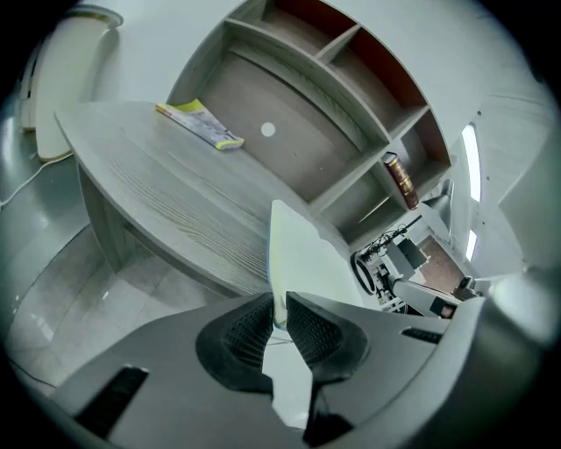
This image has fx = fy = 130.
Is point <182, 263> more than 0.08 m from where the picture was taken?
yes
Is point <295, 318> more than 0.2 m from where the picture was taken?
no
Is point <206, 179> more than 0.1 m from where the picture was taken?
yes
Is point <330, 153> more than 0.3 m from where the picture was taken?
yes
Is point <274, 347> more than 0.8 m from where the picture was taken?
no
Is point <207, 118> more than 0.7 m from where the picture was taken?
no
